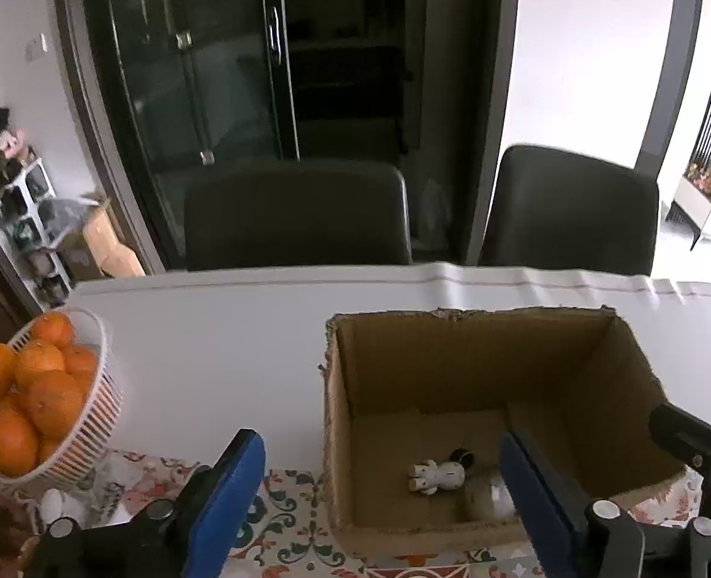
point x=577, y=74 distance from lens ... 973mm
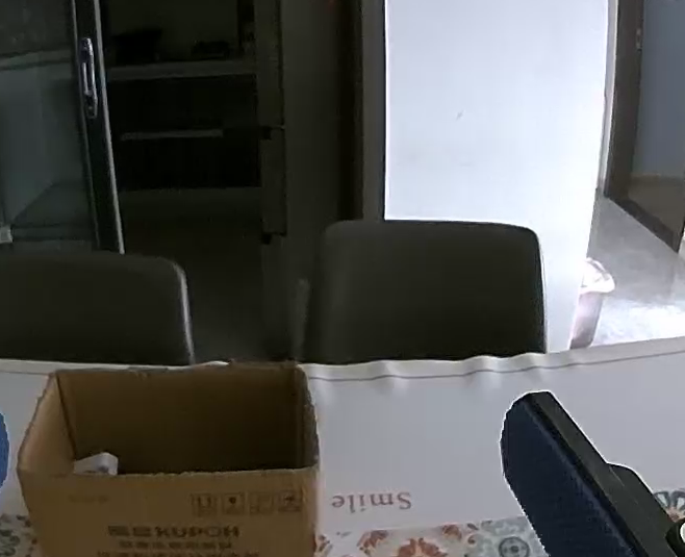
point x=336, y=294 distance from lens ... 1026mm
